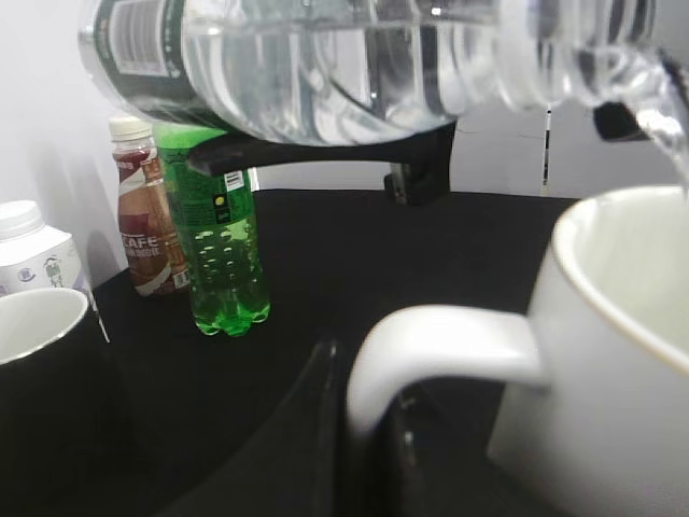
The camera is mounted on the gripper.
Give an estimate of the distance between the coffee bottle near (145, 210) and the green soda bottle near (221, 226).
The Euclidean distance from the coffee bottle near (145, 210) to the green soda bottle near (221, 226) measures 10.8 centimeters.

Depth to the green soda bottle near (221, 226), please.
The distance from the camera to the green soda bottle near (221, 226) is 38.0 centimeters.

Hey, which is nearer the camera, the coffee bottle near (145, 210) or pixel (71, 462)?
Weighing the coffee bottle near (145, 210) against pixel (71, 462) for camera distance, the nearer is pixel (71, 462).

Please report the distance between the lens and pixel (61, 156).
Relative to the camera, pixel (61, 156) sits at a depth of 47.8 centimeters.

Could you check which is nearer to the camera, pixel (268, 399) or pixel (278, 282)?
In this photo, of pixel (268, 399) and pixel (278, 282), the one closer to the camera is pixel (268, 399).

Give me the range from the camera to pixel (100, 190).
From the viewpoint of this photo, pixel (100, 190) is 52.0 centimeters away.

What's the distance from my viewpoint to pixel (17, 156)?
The estimated depth of pixel (17, 156) from the camera is 44.1 centimeters.

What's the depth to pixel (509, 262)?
From the viewpoint of this photo, pixel (509, 262) is 48.5 centimeters away.

